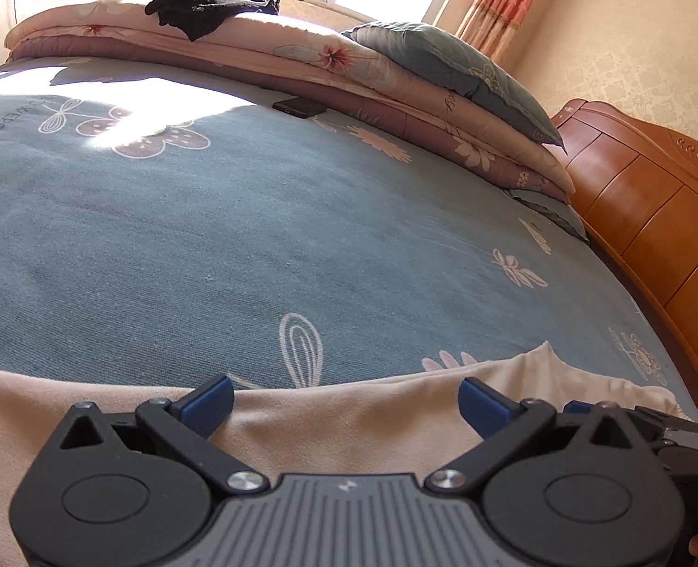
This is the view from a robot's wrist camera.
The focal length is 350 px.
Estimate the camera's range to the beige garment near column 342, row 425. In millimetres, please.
about 157 mm

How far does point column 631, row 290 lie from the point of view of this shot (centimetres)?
about 81.8 cm

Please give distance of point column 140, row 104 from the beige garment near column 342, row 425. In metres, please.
about 0.500 m

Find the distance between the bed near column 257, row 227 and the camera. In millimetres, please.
about 271 mm

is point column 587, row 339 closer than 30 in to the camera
yes

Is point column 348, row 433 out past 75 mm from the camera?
yes

